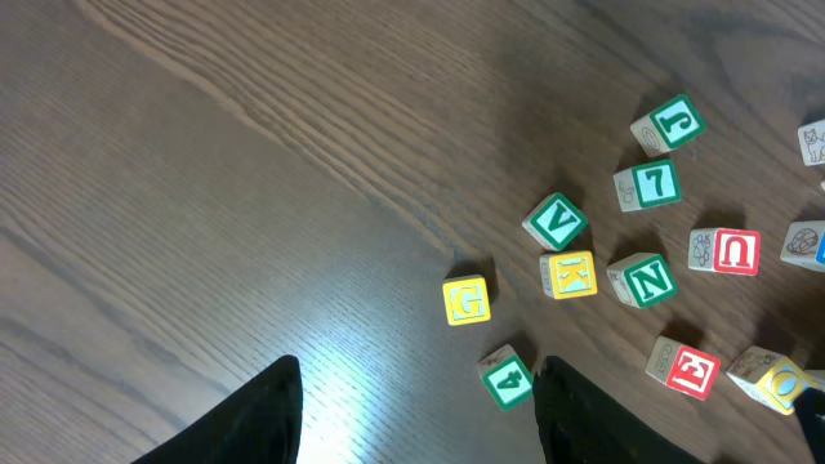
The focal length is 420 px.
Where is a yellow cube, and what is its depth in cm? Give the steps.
Position in the image: (465, 289)
Edge pixels: (462, 277), (470, 322)
Size in pixels = √((470 - 462)² + (322 - 277)²) = 46 px
Real size ≈ 3.2 cm
Depth = focal length × real size / size in pixels = 420 × 3.2 / 46 = 29.2 cm
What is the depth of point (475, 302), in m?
0.293
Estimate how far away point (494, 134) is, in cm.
32.6
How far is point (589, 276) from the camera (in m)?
0.289
